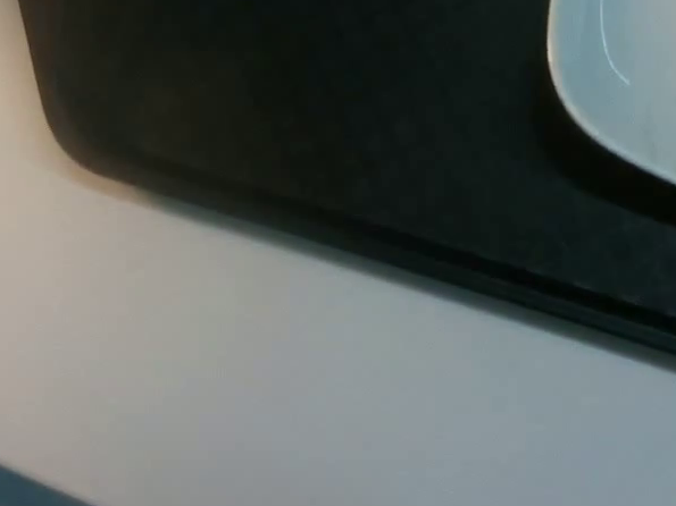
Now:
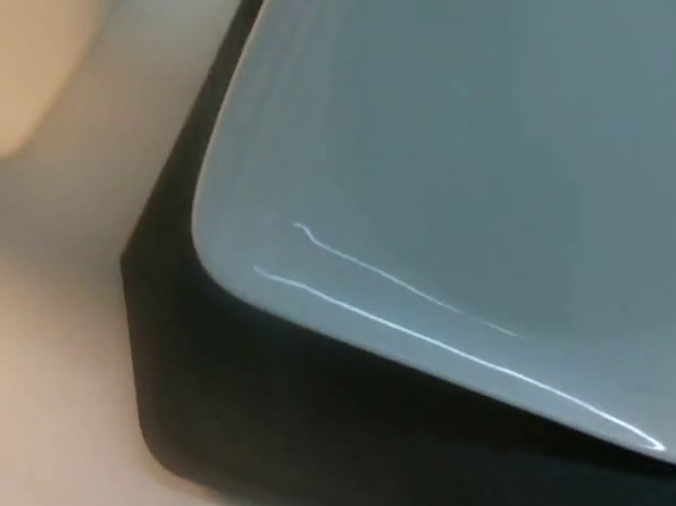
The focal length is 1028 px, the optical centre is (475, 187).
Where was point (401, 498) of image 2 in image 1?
[380, 203]
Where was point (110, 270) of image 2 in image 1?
out of view
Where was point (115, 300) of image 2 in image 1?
out of view
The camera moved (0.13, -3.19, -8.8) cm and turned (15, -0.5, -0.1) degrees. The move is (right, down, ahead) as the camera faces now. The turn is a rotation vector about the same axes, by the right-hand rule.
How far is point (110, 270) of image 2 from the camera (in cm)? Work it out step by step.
Same point in image 1: out of view, so can't triangulate
Depth ≈ 43.8 cm
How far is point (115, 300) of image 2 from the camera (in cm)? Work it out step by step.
Same point in image 1: out of view, so can't triangulate
Depth ≈ 43.3 cm
